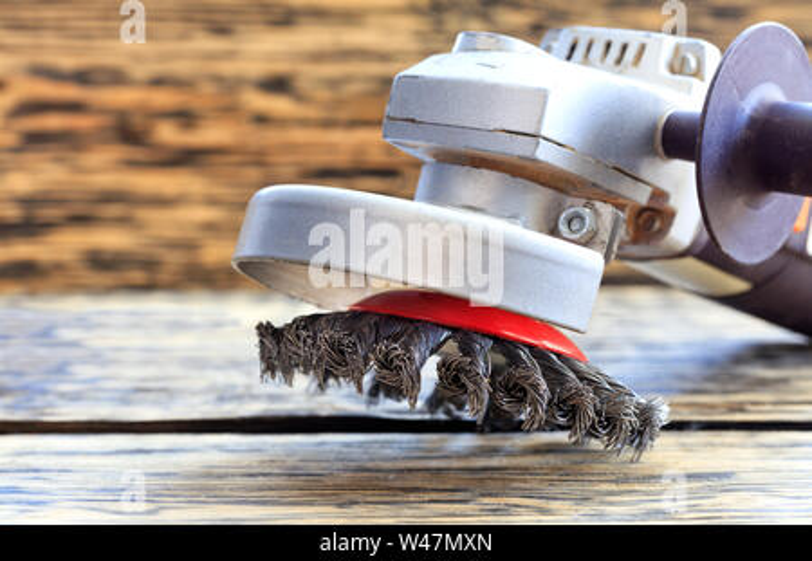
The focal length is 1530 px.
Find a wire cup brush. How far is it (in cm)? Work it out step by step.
Pixel: (466, 370)
Opposite edges: (260, 323), (664, 410)
Apparent span = sqrt((664 - 260)^2 + (410 - 323)^2) = 413 px
Real span ≈ 11.8 cm
Depth = focal length * real span / apparent span = 1530 * 11.8 / 413 = 43.7 cm
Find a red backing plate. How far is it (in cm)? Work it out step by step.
Pixel: (470, 318)
Opposite edges: (352, 305), (583, 354)
Apparent span = sqrt((583 - 352)^2 + (354 - 305)^2) = 236 px
Real span ≈ 6.8 cm
Depth = focal length * real span / apparent span = 1530 * 6.8 / 236 = 44.1 cm
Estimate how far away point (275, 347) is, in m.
0.454
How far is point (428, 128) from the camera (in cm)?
46.8
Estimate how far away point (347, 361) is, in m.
0.430
